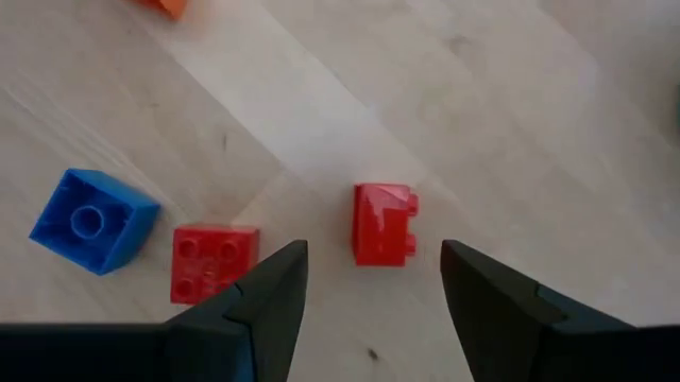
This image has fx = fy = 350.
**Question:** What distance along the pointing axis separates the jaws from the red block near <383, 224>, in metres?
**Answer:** 0.02 metres

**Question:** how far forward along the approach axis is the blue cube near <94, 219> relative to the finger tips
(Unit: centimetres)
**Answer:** 3 centimetres

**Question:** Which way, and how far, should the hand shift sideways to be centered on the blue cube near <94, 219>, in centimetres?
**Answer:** 11 centimetres to the left

